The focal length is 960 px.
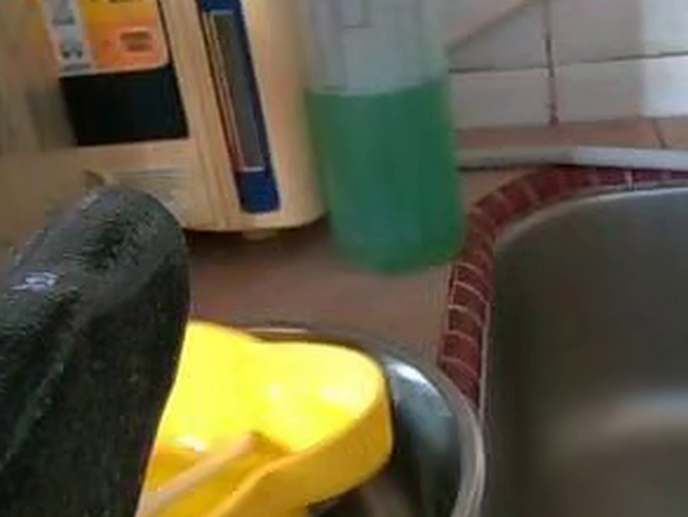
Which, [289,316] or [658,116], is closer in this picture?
[289,316]

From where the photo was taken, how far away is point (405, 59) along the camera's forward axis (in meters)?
0.359

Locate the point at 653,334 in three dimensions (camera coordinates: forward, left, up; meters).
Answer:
(0.482, -0.161, -0.040)

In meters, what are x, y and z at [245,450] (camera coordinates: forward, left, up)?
(0.232, 0.023, -0.045)

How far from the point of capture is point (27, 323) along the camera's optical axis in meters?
0.074

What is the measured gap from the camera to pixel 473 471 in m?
0.224

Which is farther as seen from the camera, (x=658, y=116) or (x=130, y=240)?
(x=658, y=116)

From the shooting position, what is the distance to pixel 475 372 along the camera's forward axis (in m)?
0.333

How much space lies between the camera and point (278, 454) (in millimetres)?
234

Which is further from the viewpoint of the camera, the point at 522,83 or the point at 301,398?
the point at 522,83

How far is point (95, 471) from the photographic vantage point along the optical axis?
0.080 meters

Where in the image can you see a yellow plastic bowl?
(224, 494)

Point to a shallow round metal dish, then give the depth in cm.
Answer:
(435, 485), 24.2 cm

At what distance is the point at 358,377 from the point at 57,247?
0.479 ft

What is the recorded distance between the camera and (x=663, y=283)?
47.2cm

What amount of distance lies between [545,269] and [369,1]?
0.168 metres

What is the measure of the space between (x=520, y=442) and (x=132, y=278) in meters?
0.355

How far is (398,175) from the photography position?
37.6 cm

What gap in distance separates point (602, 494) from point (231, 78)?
26.9 centimetres
